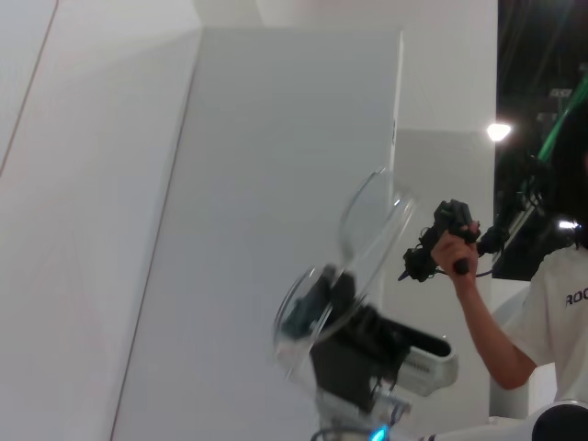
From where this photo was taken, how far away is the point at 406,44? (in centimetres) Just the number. 225
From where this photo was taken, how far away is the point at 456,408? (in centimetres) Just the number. 166
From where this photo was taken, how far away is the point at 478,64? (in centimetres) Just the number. 215
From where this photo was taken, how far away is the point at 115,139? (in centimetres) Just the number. 82
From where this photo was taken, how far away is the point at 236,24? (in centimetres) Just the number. 135
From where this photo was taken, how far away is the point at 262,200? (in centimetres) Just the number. 96
